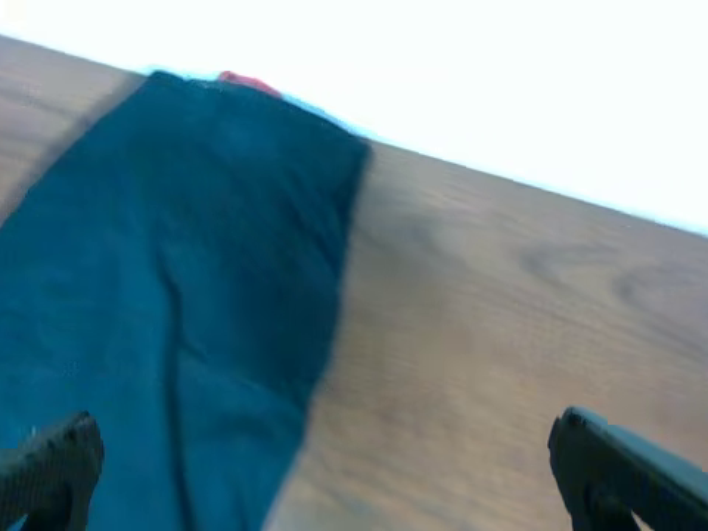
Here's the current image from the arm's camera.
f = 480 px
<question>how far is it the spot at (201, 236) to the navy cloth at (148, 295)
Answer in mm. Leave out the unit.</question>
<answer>56</answer>
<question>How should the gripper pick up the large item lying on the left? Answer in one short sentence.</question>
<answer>Pinch a fold or an edge of it between the fingers and lift gently.</answer>
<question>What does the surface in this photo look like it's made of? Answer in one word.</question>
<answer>Wood</answer>
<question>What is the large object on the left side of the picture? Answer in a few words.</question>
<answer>A dark blue-teal cloth</answer>
